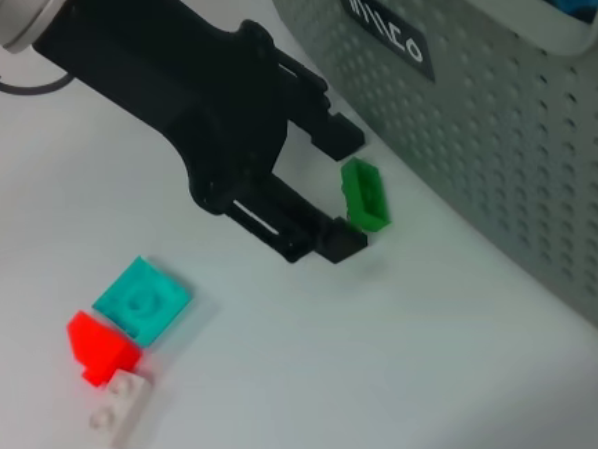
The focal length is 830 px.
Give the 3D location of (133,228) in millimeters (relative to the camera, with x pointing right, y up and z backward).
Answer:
(-81, -2, -415)

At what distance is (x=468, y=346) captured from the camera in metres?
0.332

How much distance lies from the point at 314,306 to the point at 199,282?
0.058 m

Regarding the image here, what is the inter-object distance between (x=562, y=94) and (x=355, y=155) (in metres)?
0.179

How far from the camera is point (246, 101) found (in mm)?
301

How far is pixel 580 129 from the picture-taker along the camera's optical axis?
22.7 centimetres

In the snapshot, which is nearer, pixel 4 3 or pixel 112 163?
pixel 4 3

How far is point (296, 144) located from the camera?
0.413m

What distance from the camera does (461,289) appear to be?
346 millimetres

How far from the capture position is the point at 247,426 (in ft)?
1.120

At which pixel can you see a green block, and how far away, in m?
[362,195], 0.366 m

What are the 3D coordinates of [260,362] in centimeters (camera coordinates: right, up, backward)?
(-1.7, -5.9, -35.5)

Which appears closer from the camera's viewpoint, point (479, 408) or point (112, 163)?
point (479, 408)

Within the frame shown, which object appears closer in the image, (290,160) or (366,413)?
(366,413)

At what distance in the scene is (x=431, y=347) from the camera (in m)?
0.336

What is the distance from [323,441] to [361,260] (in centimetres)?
8.2

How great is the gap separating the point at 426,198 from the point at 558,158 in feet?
0.424

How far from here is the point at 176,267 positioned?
0.395m
